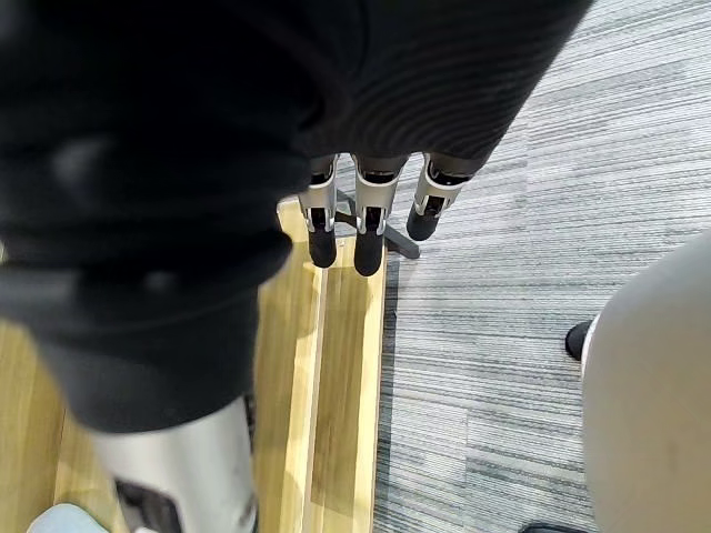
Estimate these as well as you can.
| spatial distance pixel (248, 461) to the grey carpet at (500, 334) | 546 mm. |
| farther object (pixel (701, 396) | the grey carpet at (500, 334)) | The grey carpet at (500, 334). |
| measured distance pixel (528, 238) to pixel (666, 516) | 462 mm. |
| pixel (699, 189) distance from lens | 434 mm. |
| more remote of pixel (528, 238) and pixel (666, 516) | Pixel (528, 238). |
